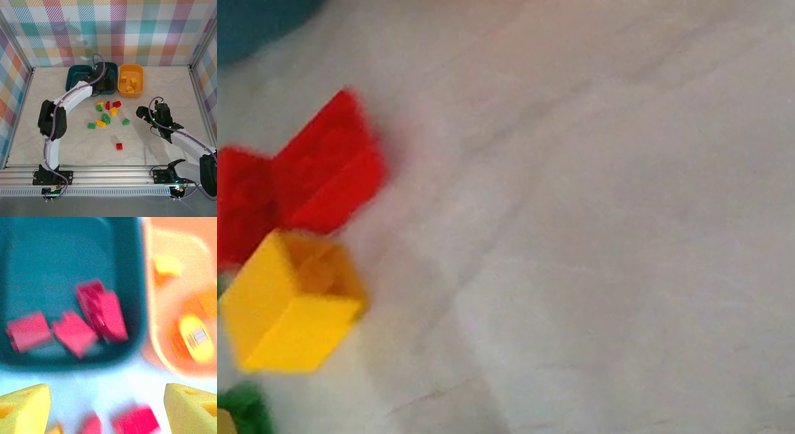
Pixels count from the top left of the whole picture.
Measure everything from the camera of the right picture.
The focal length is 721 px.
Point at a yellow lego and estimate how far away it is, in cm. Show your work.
Position in the image: (292, 299)
Edges: (241, 367), (339, 244)
Apparent span = √((339 − 241)² + (367 − 244)²) = 157 px
Actual span ≈ 5.4 cm
Distance = focal length × actual span / apparent span = 721 × 5.4 / 157 = 24.8 cm
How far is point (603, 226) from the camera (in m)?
0.212
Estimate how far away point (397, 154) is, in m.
0.273
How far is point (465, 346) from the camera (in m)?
0.231
